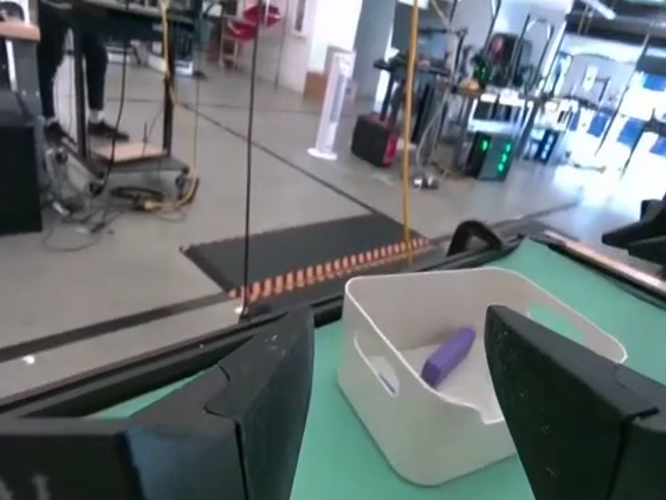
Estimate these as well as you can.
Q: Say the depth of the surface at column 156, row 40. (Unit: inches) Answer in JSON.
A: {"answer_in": 93.9}
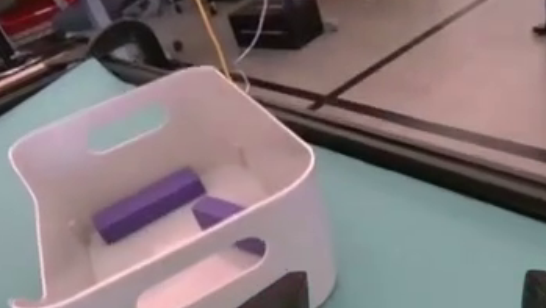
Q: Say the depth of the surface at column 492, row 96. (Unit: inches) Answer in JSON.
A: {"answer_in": 78.8}
